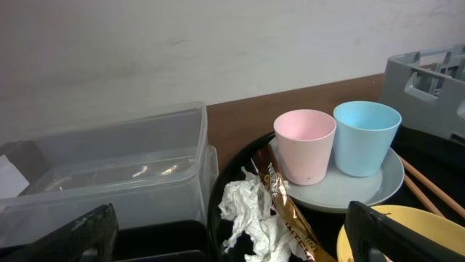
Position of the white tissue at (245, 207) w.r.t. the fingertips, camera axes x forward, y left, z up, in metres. (0.176, -0.015, -0.053)
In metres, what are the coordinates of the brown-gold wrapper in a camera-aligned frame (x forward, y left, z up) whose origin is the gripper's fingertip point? (0.206, -0.040, -0.002)
